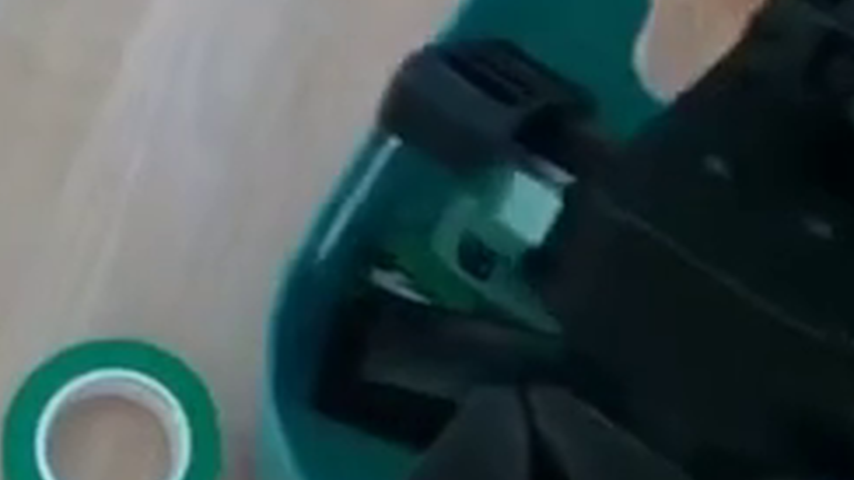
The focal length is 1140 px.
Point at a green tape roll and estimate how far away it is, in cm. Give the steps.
Pixel: (103, 369)
Edge pixels: (1, 450), (218, 450)
Span in pixels = 218 - 1 = 217 px
True span: about 5.9 cm
Depth = focal length * true span / span in pixels = 1140 * 5.9 / 217 = 31.0 cm
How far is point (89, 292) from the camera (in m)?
0.356
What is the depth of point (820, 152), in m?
0.205
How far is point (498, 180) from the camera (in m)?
0.253
